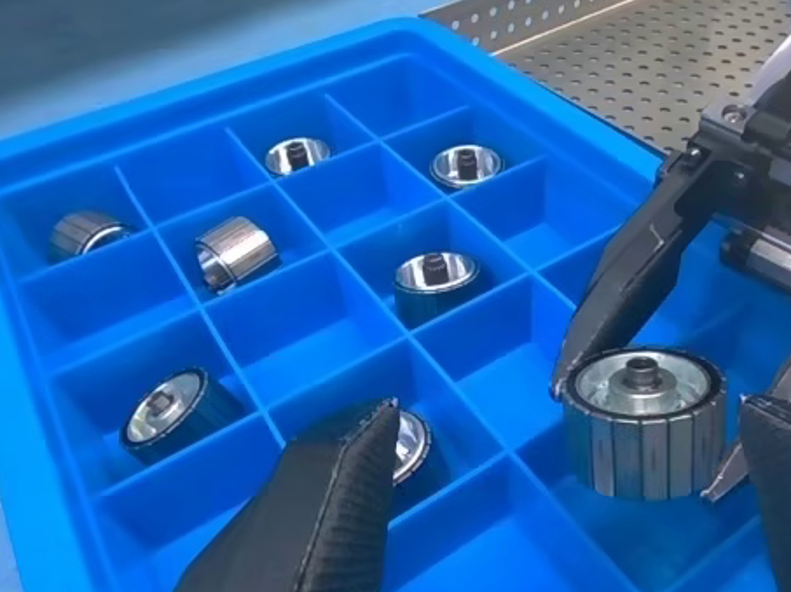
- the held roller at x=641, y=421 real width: 34 millimeters
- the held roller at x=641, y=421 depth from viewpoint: 146 millimeters
